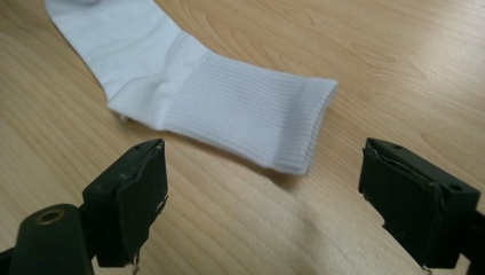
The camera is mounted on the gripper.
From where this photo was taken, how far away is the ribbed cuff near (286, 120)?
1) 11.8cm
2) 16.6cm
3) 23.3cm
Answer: 2
